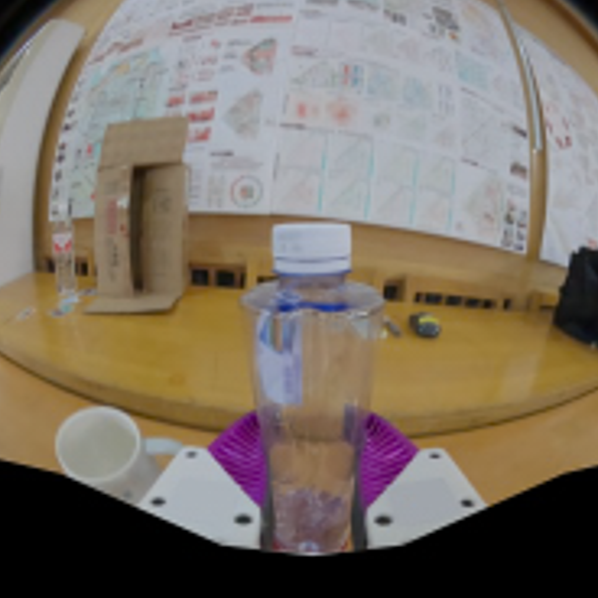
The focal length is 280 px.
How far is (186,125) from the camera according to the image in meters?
0.481

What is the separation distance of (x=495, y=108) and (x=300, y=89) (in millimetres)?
626

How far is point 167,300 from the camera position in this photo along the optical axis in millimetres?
553

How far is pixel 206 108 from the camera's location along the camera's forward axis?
23.93 inches

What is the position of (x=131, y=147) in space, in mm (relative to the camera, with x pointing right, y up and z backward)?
(-362, 319, -460)

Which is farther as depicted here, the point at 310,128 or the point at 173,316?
the point at 310,128

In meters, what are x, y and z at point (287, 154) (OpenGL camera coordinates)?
(-0.032, 0.364, -0.651)

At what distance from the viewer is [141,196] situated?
534 mm

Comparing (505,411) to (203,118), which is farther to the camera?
(203,118)

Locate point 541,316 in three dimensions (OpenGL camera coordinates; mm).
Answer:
(846, -64, -720)

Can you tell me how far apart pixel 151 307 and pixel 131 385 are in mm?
251

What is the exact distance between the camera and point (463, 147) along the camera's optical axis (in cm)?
63.0

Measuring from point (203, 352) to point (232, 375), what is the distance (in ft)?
0.243

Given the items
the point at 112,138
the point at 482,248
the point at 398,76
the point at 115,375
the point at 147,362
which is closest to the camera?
the point at 115,375

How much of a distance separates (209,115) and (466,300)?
920mm

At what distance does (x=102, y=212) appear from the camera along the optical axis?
1.613 feet

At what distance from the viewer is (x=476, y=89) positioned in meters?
0.558

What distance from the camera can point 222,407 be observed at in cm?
29.4

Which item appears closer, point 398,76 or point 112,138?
point 112,138

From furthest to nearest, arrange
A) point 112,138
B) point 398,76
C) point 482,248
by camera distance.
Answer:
point 482,248 > point 398,76 > point 112,138

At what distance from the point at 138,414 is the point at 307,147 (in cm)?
67.1

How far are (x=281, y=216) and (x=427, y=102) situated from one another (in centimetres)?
54.0

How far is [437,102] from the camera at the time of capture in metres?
0.589
